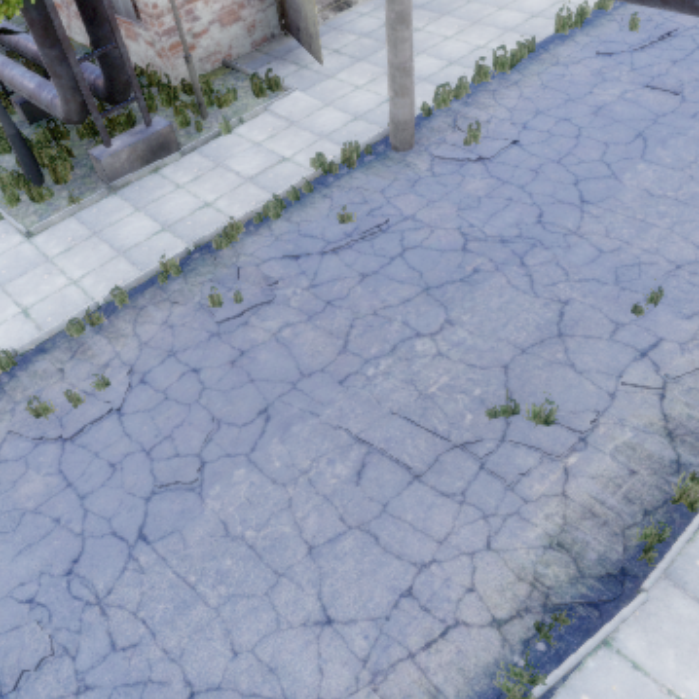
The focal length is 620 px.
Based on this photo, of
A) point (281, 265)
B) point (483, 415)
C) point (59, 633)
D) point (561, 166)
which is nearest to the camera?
point (59, 633)

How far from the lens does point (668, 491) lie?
7.14 metres

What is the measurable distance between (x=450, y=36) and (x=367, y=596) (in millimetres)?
14613

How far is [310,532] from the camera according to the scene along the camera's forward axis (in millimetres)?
7188

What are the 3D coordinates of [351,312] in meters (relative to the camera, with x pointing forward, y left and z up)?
(9.92, -0.01, 0.50)

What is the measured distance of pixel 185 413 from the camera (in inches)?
345

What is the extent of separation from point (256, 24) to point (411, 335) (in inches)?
464

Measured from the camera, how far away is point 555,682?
5685 millimetres

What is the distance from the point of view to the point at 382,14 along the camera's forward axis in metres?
18.3

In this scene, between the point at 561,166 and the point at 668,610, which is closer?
the point at 668,610

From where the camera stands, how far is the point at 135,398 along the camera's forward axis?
9079 millimetres

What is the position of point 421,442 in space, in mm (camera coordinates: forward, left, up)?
(7931, -915, -1239)

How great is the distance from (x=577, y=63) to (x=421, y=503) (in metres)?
11.7

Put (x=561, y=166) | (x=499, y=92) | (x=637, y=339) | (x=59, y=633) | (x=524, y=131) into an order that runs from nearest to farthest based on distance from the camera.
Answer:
(x=59, y=633)
(x=637, y=339)
(x=561, y=166)
(x=524, y=131)
(x=499, y=92)

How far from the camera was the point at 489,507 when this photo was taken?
7208 mm

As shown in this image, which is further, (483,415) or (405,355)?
(405,355)

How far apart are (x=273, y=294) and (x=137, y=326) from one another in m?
2.28

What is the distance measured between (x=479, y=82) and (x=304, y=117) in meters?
3.88

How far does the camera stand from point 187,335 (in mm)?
9938

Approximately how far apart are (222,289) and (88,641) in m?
6.02

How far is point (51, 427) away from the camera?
880 cm

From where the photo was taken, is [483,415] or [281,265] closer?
[483,415]

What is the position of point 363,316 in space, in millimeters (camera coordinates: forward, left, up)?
(9827, -195, 439)
